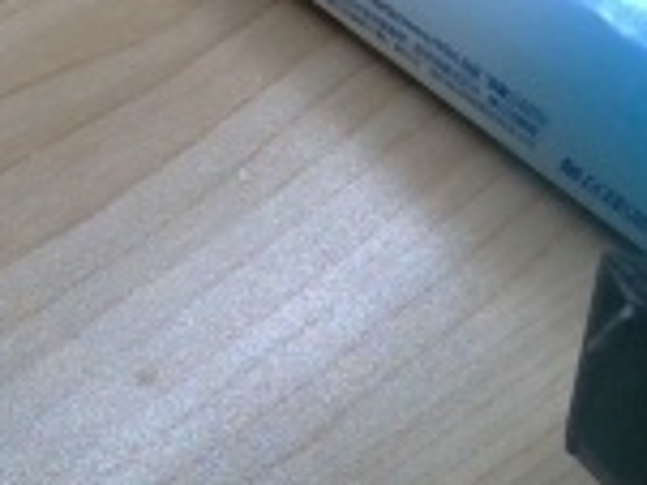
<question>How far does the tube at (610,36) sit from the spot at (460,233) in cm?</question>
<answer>3.4 cm</answer>
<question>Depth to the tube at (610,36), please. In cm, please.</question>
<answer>12.9 cm</answer>
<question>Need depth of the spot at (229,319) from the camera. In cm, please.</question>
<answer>13.1 cm</answer>
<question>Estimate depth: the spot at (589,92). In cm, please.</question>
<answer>13.1 cm</answer>
